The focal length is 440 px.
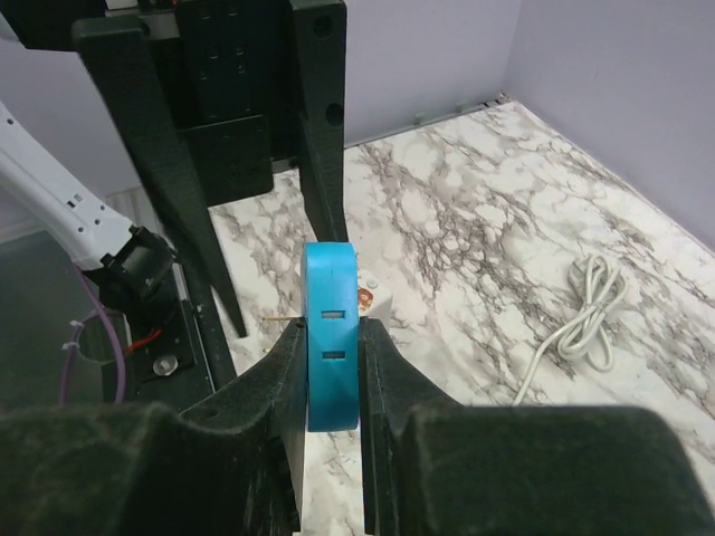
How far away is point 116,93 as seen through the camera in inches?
5.79

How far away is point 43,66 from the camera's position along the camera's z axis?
0.586 m

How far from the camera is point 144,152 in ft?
0.521

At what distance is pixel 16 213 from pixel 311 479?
0.654 metres

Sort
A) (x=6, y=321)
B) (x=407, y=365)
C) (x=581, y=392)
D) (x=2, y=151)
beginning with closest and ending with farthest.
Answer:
(x=407, y=365) → (x=2, y=151) → (x=581, y=392) → (x=6, y=321)

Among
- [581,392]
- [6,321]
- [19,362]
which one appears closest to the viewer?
[581,392]

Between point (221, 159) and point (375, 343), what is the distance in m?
0.133

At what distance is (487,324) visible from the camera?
0.589m

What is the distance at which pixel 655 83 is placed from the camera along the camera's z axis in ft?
2.176

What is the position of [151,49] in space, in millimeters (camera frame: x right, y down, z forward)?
(-78, -83, 161)

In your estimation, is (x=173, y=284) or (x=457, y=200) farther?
(x=457, y=200)

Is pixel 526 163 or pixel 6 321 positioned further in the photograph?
pixel 526 163

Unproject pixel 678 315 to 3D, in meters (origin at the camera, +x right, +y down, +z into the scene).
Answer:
(0.434, 0.060, 0.591)

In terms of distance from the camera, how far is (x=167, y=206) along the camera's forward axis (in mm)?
168

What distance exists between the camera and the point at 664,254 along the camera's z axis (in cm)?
65.9

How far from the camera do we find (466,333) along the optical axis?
581 millimetres

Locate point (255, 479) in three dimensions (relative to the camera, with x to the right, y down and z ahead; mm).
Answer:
(-16, 32, 68)

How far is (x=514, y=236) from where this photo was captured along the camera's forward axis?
68.6cm

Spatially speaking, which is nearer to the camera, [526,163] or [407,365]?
[407,365]

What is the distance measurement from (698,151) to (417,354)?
0.519m

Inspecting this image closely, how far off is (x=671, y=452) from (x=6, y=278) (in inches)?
33.04

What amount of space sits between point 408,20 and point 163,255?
0.581 metres

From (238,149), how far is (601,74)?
2.510 feet
